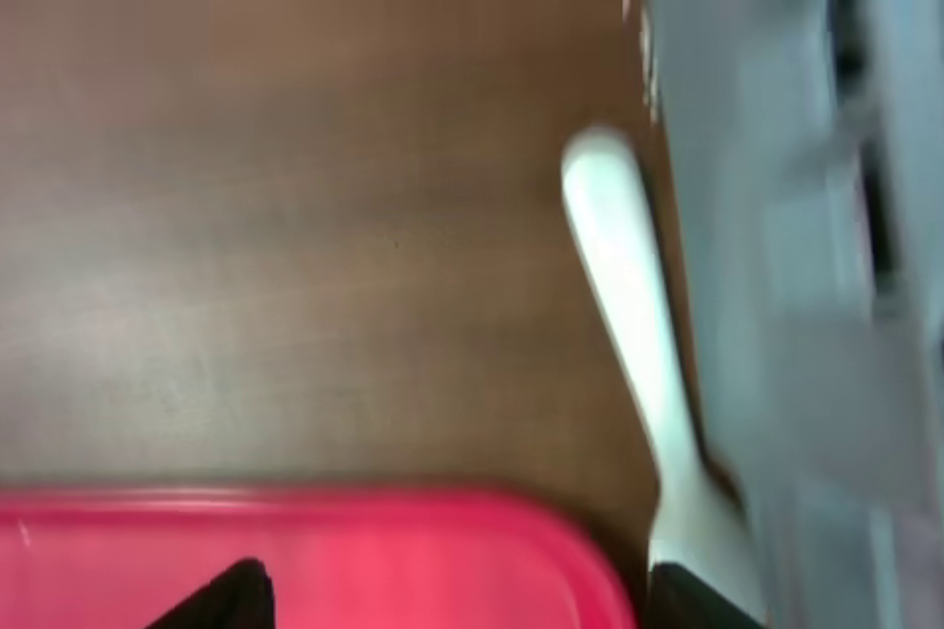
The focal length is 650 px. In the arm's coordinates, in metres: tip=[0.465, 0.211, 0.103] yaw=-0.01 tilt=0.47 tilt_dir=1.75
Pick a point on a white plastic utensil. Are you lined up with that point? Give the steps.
White plastic utensil: pixel (633, 316)
Spot straight below the gripper: (492, 477)
Offset right in the image ~ 0.042 m
Offset up in the image ~ 0.050 m
Image right, in the arm's axes = (cos(yaw), sin(yaw)) = (cos(-0.01), sin(-0.01)) = (1.000, -0.010)
Image up, in the arm's axes = (-sin(yaw), cos(yaw)) = (0.010, 1.000)
Move = offset right * image right + offset up * image up = 0.042 * (1.000, -0.010) + 0.050 * (0.010, 1.000) = (0.043, 0.050) m
New position = tip + move = (0.465, 0.211) + (0.043, 0.050) = (0.508, 0.261) m
Length of the move = sqrt(0.043**2 + 0.050**2) = 0.066 m
Lined up (within 0.02 m)? 0.066 >= 0.02, so no
